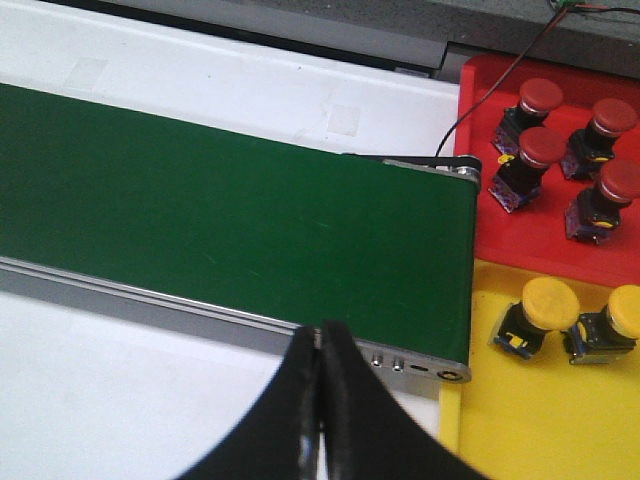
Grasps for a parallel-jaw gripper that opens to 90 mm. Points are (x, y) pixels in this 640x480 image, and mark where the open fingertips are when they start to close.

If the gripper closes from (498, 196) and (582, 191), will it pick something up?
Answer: No

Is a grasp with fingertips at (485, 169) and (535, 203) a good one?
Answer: No

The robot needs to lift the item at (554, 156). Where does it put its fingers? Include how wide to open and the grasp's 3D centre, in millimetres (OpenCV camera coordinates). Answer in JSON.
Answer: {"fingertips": [[510, 138], [552, 195]], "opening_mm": 66, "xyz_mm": [185, -54, 428]}

